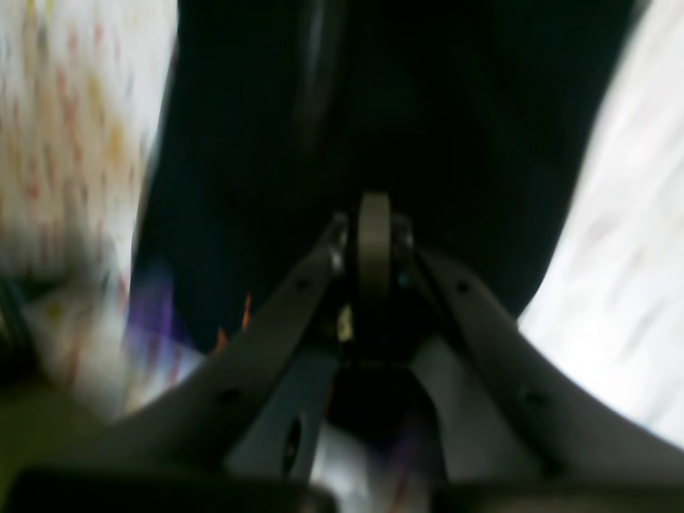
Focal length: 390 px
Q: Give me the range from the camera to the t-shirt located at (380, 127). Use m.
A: Roughly 0.179 m.
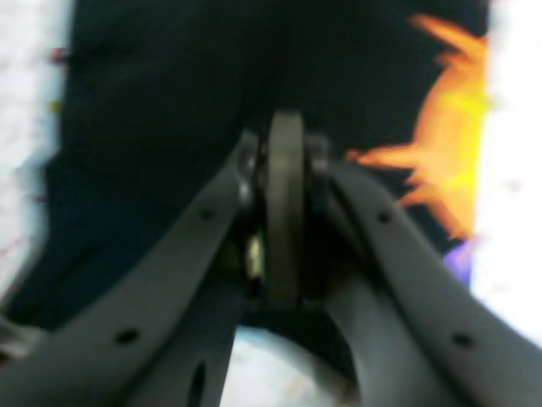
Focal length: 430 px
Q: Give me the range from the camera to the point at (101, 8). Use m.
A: Roughly 0.246 m.
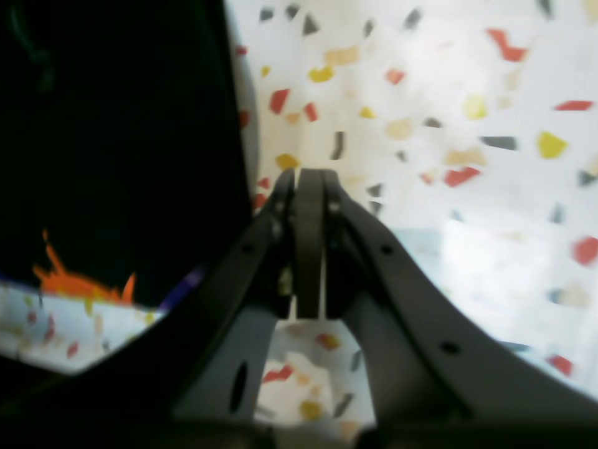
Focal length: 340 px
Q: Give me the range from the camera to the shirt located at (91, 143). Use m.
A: Roughly 0.213 m.
